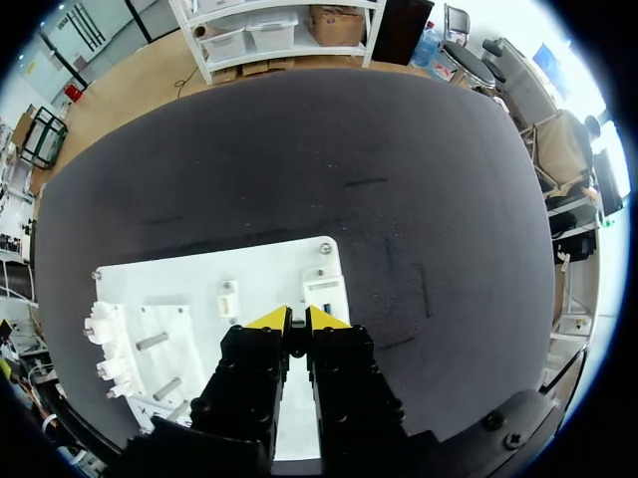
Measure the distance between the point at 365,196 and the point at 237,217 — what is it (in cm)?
11.9

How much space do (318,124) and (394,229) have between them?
0.13m

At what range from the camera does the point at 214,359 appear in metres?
0.15

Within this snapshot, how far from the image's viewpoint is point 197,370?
14.6 cm

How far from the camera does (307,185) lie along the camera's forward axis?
19.0cm

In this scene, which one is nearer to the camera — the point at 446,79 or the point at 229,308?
the point at 229,308

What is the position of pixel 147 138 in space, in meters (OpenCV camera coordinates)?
(-0.214, -0.126, 0.200)

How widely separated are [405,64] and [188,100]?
1558 mm

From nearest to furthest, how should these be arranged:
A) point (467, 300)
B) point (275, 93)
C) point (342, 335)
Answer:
point (342, 335)
point (467, 300)
point (275, 93)

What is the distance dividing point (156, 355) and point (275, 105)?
30.1cm

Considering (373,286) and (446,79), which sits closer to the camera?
(373,286)

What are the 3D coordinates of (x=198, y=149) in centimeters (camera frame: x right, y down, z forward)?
(-11.8, -9.1, 19.6)

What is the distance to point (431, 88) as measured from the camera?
225 mm

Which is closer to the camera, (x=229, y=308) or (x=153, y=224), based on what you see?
(x=229, y=308)

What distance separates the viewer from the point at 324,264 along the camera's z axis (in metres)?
0.17

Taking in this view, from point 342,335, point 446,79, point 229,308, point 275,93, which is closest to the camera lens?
point 342,335

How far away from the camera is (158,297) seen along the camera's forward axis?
16.1 cm

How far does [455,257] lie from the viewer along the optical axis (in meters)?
0.18

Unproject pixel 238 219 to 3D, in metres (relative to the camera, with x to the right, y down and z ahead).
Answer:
(-0.062, -0.012, 0.184)

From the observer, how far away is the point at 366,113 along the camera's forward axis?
20.8cm

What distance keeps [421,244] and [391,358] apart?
115 millimetres

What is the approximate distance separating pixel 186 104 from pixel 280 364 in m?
0.30

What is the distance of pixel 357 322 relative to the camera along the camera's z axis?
0.17m
